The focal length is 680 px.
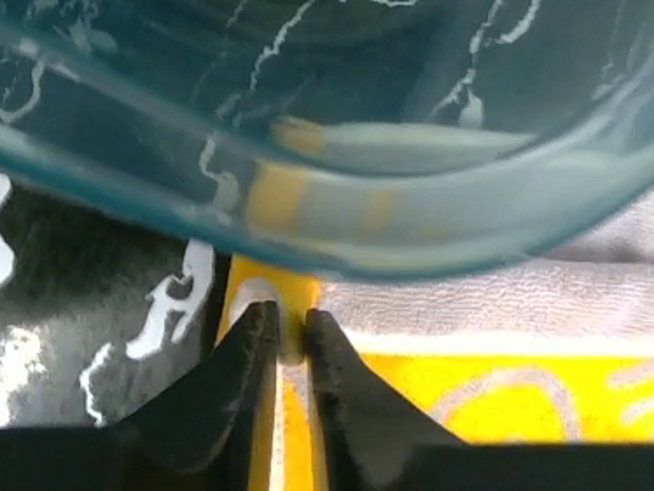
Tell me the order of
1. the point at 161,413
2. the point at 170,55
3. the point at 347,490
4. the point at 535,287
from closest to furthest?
the point at 347,490
the point at 161,413
the point at 170,55
the point at 535,287

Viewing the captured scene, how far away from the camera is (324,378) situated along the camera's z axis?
0.342 ft

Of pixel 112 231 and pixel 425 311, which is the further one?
pixel 425 311

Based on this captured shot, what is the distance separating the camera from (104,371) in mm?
167

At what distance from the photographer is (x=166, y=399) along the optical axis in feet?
0.30

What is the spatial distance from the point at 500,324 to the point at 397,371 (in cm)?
3.5

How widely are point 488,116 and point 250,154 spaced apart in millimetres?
73

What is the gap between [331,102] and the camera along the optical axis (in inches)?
6.70

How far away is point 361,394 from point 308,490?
0.10m

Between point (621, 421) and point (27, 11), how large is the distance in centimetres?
23.4

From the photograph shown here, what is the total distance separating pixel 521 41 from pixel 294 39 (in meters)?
0.07

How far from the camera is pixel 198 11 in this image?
148mm

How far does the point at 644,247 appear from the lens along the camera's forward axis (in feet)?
0.79

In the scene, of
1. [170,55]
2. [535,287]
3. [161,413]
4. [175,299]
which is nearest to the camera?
[161,413]

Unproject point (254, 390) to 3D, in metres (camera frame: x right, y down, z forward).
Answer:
(-0.011, 0.021, 0.100)

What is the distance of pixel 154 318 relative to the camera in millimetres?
168

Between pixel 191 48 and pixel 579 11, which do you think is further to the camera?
pixel 579 11

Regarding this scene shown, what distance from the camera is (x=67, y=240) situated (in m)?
0.15

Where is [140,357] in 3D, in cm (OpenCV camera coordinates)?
(-4.7, 2.8, 17.0)

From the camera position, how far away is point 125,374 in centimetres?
16.9

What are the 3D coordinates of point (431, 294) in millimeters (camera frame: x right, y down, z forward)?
(29, 14, 194)

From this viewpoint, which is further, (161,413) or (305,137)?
(305,137)
